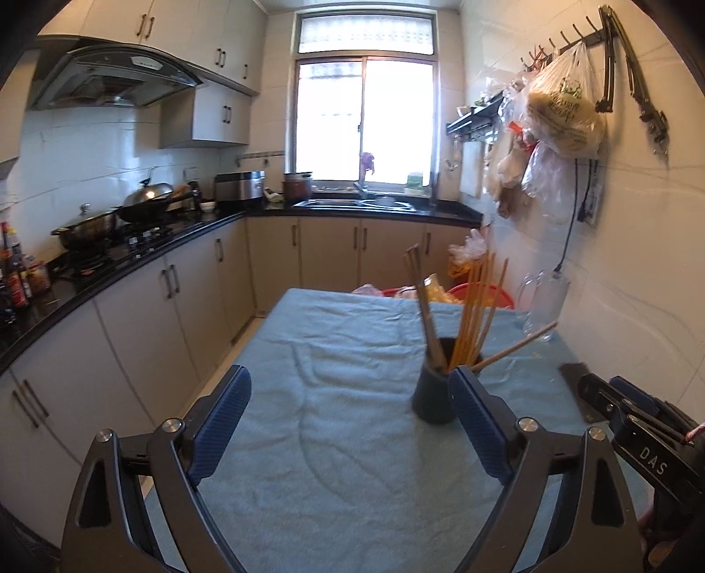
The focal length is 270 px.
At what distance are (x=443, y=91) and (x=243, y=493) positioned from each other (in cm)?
232.5

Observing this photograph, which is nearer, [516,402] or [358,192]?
[516,402]

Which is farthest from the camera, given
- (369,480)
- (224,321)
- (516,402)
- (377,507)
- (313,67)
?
(313,67)

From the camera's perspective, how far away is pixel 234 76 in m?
1.243

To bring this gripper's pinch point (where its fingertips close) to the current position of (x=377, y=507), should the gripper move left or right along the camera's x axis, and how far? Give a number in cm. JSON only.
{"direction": "right", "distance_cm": 3.0}

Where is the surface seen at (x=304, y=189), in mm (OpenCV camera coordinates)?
(-329, -744, 1825)

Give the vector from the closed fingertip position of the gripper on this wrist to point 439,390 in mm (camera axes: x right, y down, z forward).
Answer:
(110, 84, 178)

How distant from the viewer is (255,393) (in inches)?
14.57

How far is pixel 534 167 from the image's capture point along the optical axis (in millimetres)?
598

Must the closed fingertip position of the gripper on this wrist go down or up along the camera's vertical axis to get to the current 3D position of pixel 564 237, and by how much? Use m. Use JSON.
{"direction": "up", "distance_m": 0.212}

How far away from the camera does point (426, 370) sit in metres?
0.320

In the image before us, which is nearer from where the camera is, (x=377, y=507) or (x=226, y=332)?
(x=377, y=507)

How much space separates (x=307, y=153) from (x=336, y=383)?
6.709 ft

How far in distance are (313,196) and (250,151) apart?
670mm

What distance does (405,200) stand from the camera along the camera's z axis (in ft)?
6.244

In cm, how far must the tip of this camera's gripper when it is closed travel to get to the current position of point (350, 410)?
26.3

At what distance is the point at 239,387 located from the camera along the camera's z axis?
0.320 ft

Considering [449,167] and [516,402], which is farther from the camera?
[449,167]

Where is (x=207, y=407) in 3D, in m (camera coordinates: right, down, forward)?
(-0.049, 0.038, 0.077)

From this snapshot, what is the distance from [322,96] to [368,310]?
200.4cm

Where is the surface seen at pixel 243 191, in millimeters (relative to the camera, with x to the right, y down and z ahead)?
(-658, -622, 1484)

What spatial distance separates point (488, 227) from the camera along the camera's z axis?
1.297 metres

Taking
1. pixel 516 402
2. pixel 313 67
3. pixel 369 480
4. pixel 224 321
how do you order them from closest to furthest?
pixel 369 480 < pixel 516 402 < pixel 224 321 < pixel 313 67

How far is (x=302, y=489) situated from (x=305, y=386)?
0.172 meters

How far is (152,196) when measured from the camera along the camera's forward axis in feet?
3.131

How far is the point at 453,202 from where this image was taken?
72.70 inches

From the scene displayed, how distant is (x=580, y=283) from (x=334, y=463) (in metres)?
0.769
